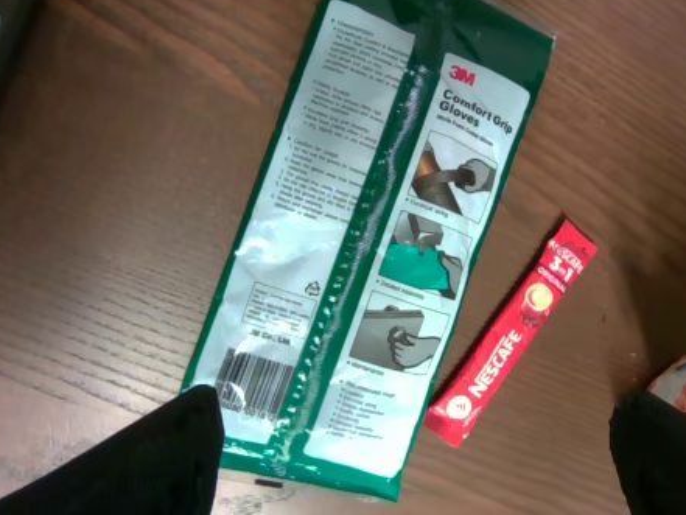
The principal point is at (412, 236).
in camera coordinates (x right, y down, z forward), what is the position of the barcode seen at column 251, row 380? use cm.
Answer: (-8.6, 7.7, 26.8)
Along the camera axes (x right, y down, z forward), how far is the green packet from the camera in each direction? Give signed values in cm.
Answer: (0.4, -9.2, 28.3)
